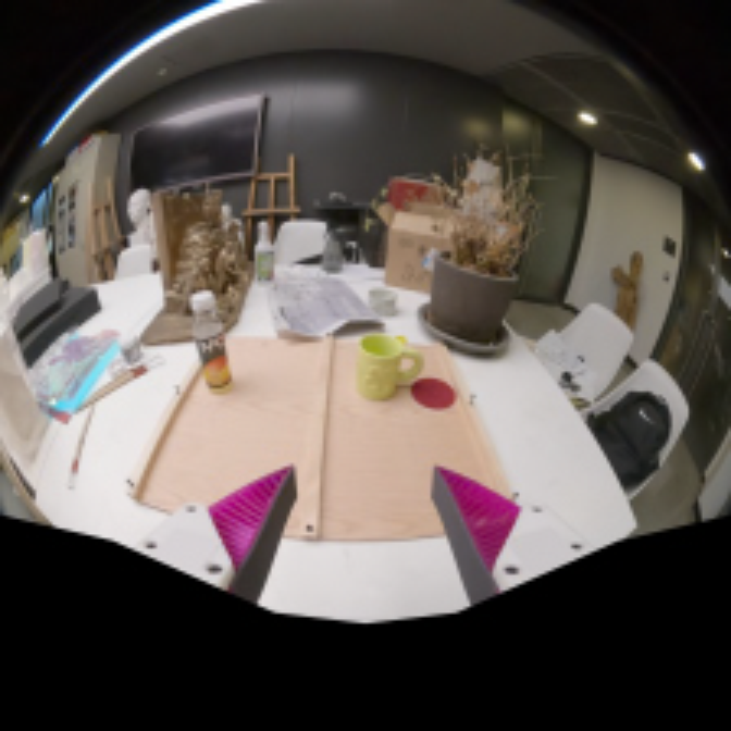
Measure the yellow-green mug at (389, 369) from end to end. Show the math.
Physical size ≈ 10.8 cm
Endpoints: (389, 337), (389, 396)
Size in the image = 396 − 337 = 59 px
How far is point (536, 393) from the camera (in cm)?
58.0
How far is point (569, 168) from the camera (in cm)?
221.9
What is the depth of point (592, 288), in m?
2.933
